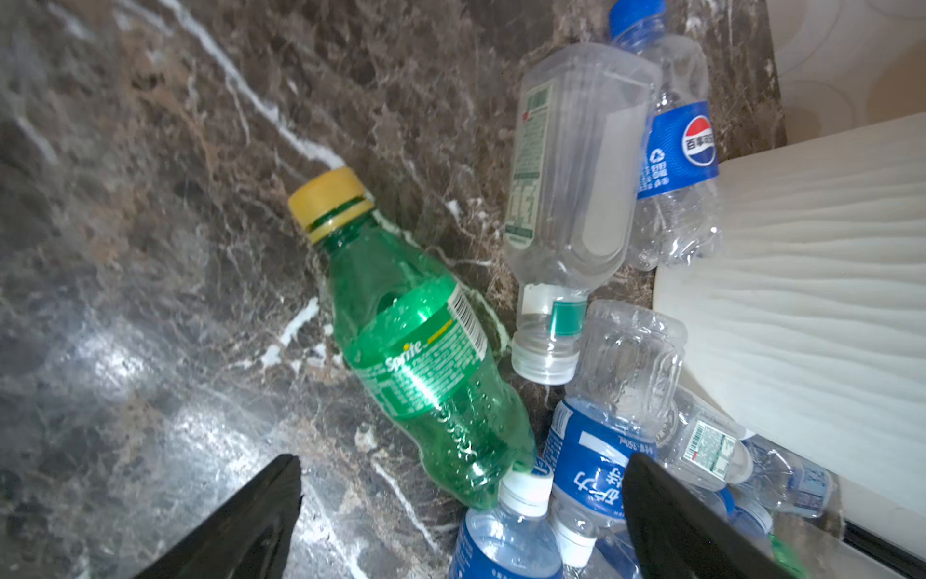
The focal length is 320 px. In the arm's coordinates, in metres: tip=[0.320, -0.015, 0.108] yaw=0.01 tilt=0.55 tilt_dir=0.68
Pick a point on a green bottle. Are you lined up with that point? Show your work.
Green bottle: at (410, 336)
Where the gripper would land: (406, 404)
Gap right in the picture ≈ 0.001 m
Gap up in the picture ≈ 0.027 m
Picture right, in the arm's axes = (cos(yaw), sin(yaw)) = (cos(0.01), sin(0.01)) = (1.000, 0.010)
Picture up, in the arm's axes = (-sin(yaw), cos(yaw)) = (-0.010, 1.000)
Move = gap right × picture right + gap up × picture up = 0.001 × (1.000, 0.010) + 0.027 × (-0.010, 1.000) = (0.001, 0.027) m
New position = tip + move = (0.320, -0.015) + (0.001, 0.027) = (0.321, 0.012) m
Distance to move = √(0.001² + 0.027²) = 0.027 m
Lined up (within 0.02 m)? 0.027 ≥ 0.02, so no
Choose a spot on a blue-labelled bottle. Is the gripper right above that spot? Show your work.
Blue-labelled bottle: at (673, 232)
Where the gripper would land: (406, 404)
Gap right in the picture ≈ 0.168 m
Gap up in the picture ≈ 0.068 m
Picture right, in the arm's axes = (cos(yaw), sin(yaw)) = (cos(0.01), sin(0.01)) = (1.000, 0.010)
Picture up, in the arm's axes = (-sin(yaw), cos(yaw)) = (-0.010, 1.000)
Move = gap right × picture right + gap up × picture up = 0.168 × (1.000, 0.010) + 0.068 × (-0.010, 1.000) = (0.167, 0.070) m
New position = tip + move = (0.320, -0.015) + (0.167, 0.070) = (0.487, 0.055) m
Distance to move = √(0.167² + 0.070²) = 0.181 m
Lined up (within 0.02 m)? 0.181 ≥ 0.02, so no
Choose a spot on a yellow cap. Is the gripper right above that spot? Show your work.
Yellow cap: at (335, 186)
Where the gripper would land: (406, 404)
Gap right in the picture ≈ -0.022 m
Gap up in the picture ≈ 0.084 m
Picture right, in the arm's axes = (cos(yaw), sin(yaw)) = (cos(0.01), sin(0.01)) = (1.000, 0.010)
Picture up, in the arm's axes = (-sin(yaw), cos(yaw)) = (-0.010, 1.000)
Move = gap right × picture right + gap up × picture up = -0.022 × (1.000, 0.010) + 0.084 × (-0.010, 1.000) = (-0.023, 0.084) m
New position = tip + move = (0.320, -0.015) + (-0.023, 0.084) = (0.297, 0.069) m
Distance to move = √((-0.023)² + 0.084²) = 0.087 m
Lined up (within 0.02 m)? 0.087 ≥ 0.02, so no
